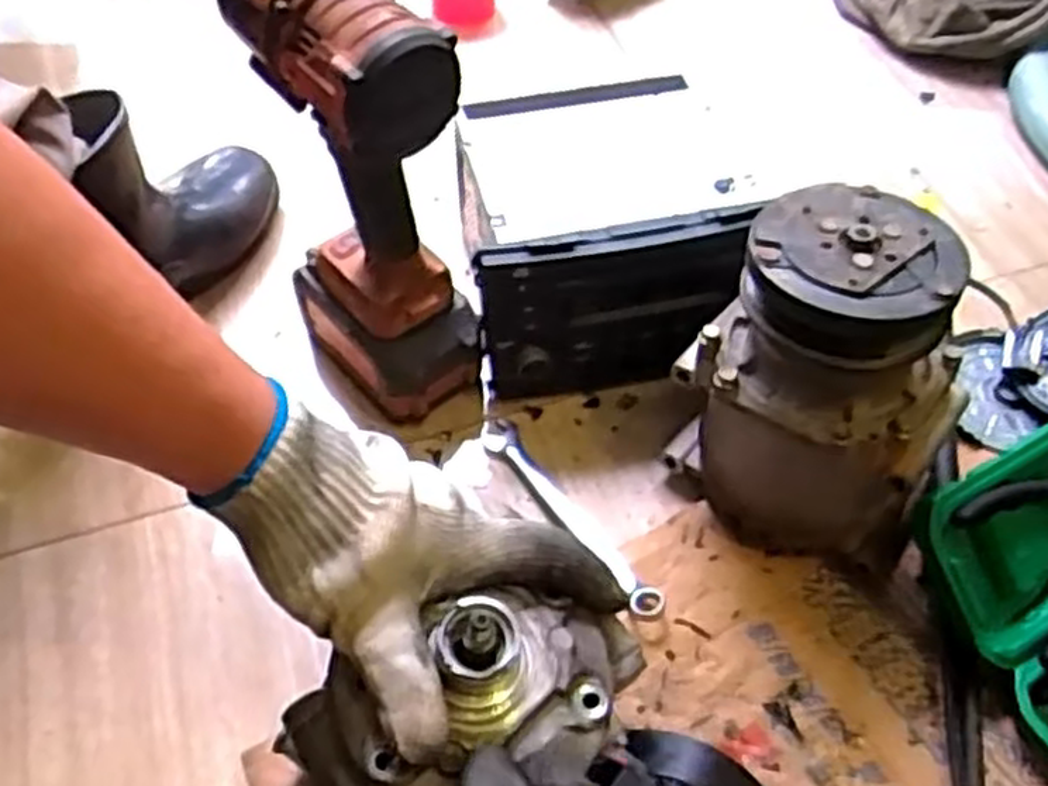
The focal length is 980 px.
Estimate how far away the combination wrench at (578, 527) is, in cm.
60.1
